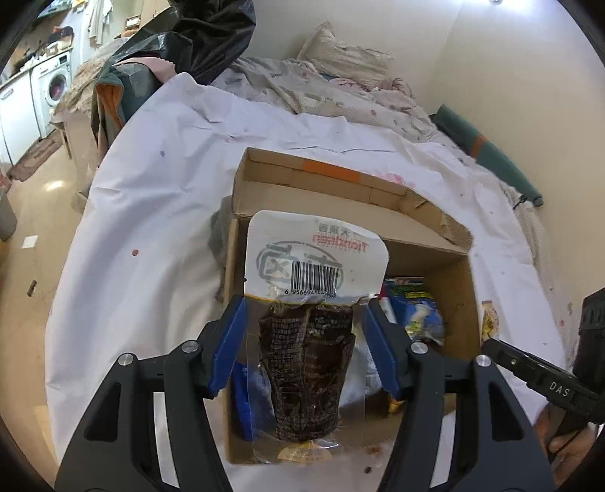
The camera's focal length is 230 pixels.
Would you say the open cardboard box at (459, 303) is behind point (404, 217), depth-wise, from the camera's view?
No.
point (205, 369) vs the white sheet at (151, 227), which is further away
My answer is the white sheet at (151, 227).
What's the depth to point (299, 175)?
Approximately 33.4 cm.
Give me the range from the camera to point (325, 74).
Roughly 110.1 cm.
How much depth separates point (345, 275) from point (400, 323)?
12.4 cm farther.
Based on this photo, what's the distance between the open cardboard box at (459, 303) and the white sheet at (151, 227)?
Close to 41.6 cm.
